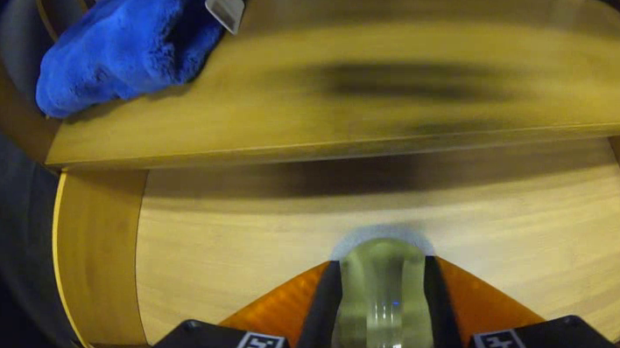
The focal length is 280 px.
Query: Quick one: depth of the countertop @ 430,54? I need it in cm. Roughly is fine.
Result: Around 11 cm.
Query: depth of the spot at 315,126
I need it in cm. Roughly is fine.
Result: Around 10 cm.
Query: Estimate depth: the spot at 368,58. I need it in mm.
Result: Around 115 mm.
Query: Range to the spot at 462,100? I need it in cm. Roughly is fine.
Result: Around 9 cm.
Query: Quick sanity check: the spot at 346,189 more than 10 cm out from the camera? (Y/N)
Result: Y.
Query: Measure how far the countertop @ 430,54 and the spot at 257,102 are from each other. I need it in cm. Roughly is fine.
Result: Around 8 cm.
